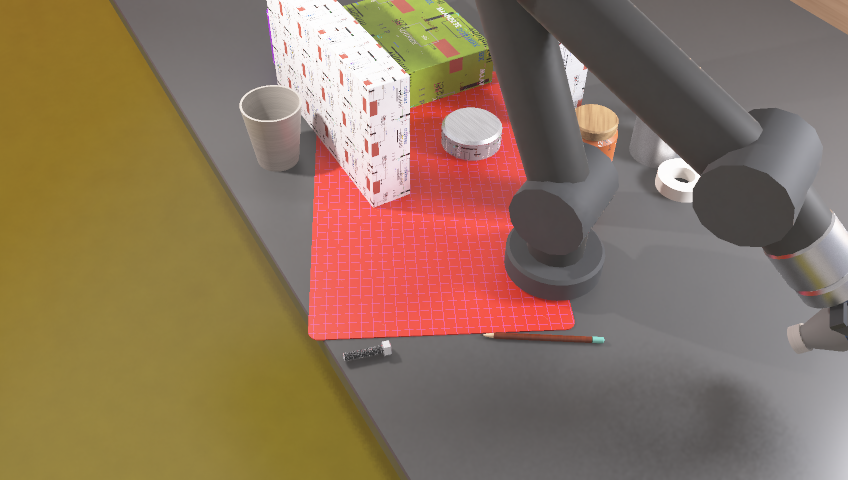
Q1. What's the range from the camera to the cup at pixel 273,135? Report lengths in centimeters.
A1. 111 centimeters

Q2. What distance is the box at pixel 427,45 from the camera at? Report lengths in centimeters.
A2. 127 centimeters

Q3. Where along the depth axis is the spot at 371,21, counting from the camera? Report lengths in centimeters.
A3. 132 centimeters

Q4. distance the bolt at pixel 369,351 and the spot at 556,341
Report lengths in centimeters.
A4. 21 centimeters

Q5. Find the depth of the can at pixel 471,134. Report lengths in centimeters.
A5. 117 centimeters

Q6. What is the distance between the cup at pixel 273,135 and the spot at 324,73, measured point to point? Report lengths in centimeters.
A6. 11 centimeters

